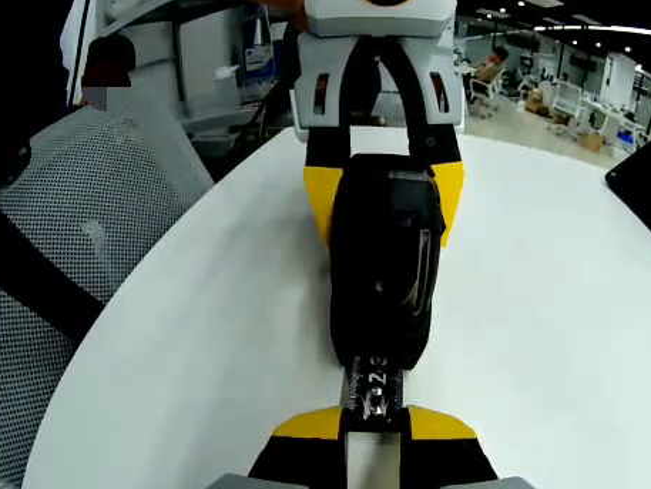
depth to the case at (383, 253) - 0.11 metres
pixel (446, 104) camera distance - 0.15 metres
line length pixel (153, 183) to the case at (383, 253) - 0.28 metres
